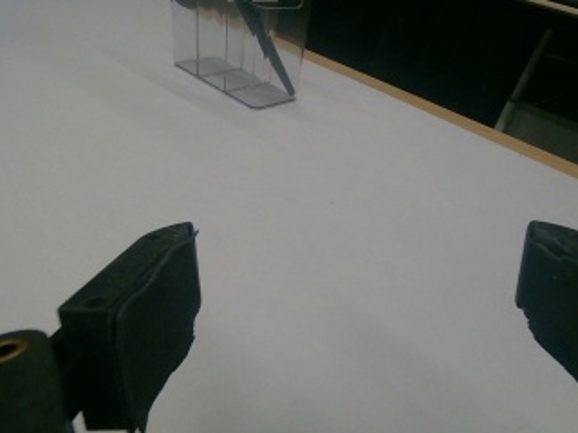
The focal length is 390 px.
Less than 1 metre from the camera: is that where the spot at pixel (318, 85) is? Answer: yep
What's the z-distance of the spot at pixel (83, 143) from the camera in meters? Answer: 0.276 metres
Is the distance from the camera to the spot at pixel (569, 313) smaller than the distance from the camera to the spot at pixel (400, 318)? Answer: yep
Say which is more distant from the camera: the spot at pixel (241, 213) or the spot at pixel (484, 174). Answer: the spot at pixel (484, 174)
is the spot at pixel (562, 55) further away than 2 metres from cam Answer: nope
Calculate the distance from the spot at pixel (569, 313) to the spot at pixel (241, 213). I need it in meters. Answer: 0.189 metres
